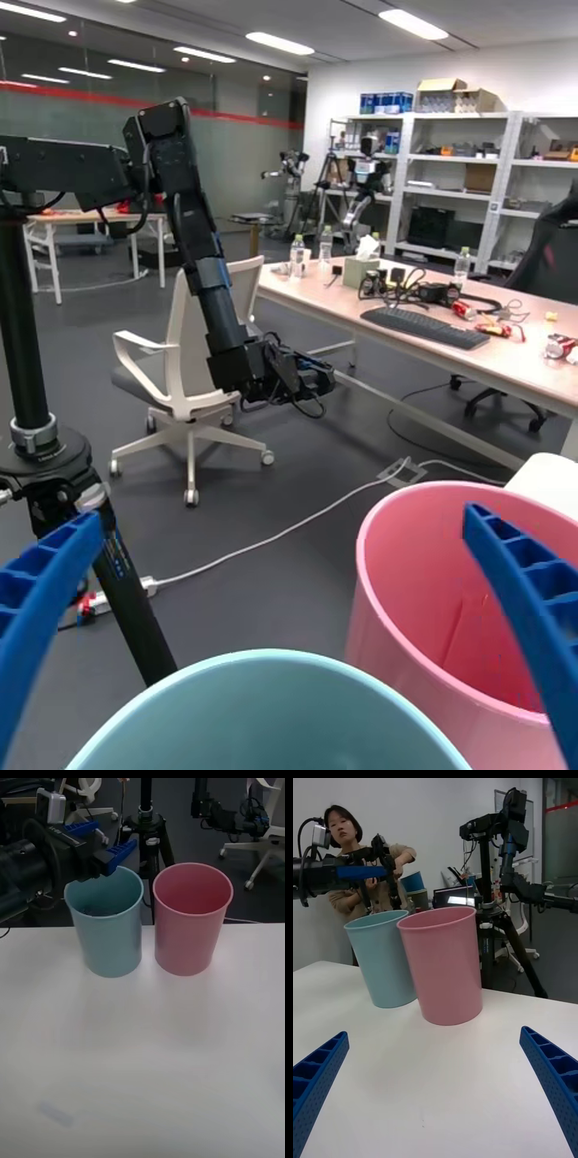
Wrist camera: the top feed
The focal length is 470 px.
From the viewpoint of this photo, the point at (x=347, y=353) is 11 ft away.
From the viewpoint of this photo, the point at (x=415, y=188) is 22 ft away.
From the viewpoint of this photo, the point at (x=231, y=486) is 7 ft away.
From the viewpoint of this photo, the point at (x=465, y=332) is 5 ft away.
